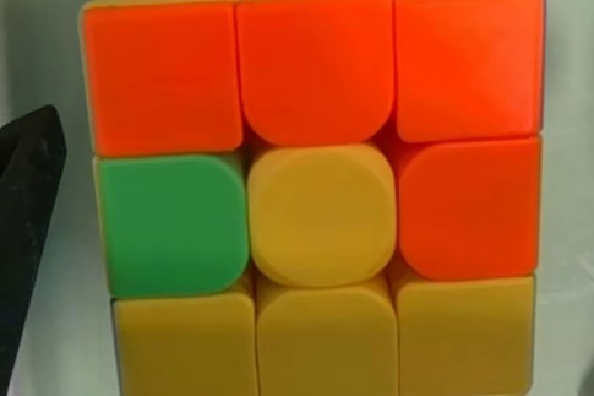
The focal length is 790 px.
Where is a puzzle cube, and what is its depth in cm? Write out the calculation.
Location: (321, 211)
Edge pixels: (249, 221), (395, 212)
Size in pixels = √((395 − 249)² + (221 − 212)²) = 146 px
Physical size ≈ 1.9 cm
Distance from the camera = focal length × physical size / size in pixels = 790 × 1.9 / 146 = 10.3 cm
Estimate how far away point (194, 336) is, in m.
0.10
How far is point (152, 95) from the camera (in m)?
0.09
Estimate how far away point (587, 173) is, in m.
0.16
